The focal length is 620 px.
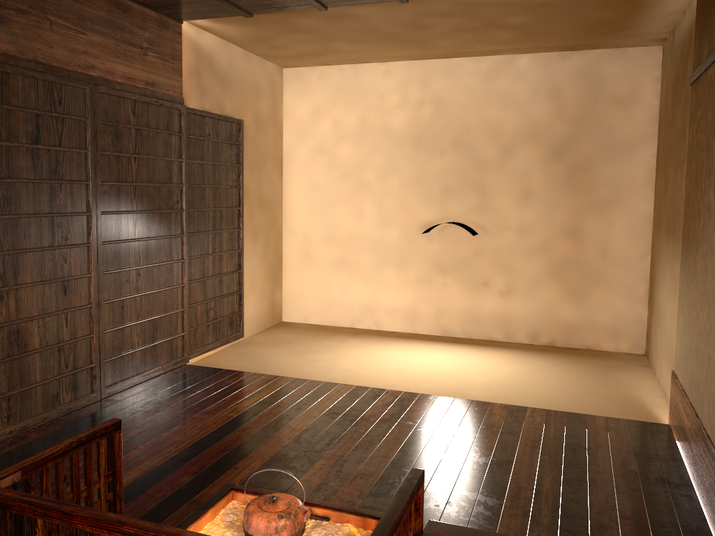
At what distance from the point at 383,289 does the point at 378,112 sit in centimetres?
176

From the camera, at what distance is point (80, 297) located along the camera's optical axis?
381 centimetres

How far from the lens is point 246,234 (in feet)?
19.0

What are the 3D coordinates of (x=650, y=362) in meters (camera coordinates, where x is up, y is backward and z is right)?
(-0.93, -5.10, 2.41)

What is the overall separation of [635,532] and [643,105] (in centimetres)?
387

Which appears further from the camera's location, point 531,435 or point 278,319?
point 278,319

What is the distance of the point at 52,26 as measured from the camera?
3498 mm

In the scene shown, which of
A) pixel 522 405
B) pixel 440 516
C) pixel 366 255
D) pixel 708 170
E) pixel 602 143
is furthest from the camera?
pixel 366 255

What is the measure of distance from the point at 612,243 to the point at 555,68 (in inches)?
64.3

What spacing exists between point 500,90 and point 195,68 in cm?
270

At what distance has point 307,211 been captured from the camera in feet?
21.0

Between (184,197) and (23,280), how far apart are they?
154cm

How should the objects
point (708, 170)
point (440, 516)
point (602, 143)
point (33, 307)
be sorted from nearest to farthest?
point (440, 516), point (708, 170), point (33, 307), point (602, 143)

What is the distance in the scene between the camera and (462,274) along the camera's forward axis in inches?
233

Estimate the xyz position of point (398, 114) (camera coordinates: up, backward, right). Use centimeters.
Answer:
(132, -599, 40)

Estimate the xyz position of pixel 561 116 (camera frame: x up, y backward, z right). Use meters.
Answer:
(1.18, -5.49, 1.81)

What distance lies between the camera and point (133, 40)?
4.13 meters

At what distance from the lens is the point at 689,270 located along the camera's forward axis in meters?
3.38

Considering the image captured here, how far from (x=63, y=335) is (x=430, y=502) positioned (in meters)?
2.37

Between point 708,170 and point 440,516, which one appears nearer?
point 440,516

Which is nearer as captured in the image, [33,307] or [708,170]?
[708,170]

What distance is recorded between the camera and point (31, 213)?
11.2 feet

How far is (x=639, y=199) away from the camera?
5334 mm
